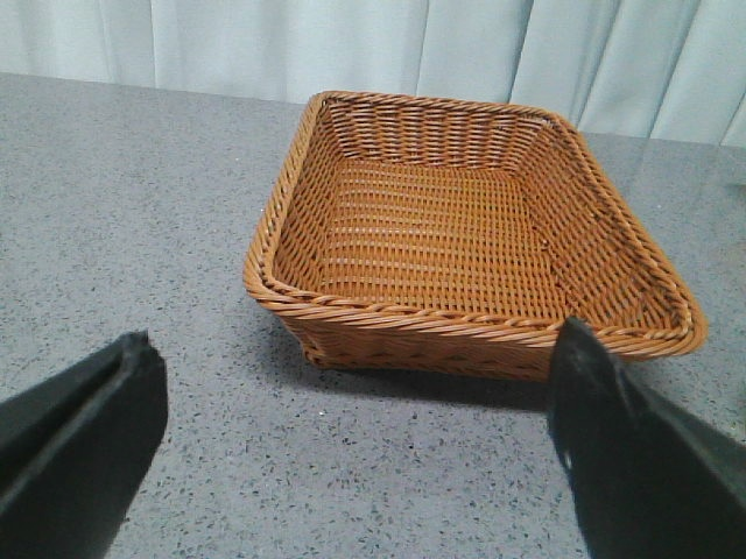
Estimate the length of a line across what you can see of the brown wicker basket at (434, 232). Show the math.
Real size ≈ 24.2 cm
Edge pixels: (259, 225), (657, 248)
Size in pixels = √((657 - 259)² + (248 - 225)²) = 399 px
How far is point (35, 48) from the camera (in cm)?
67.1
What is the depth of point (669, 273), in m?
0.330
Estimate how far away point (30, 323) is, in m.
0.338
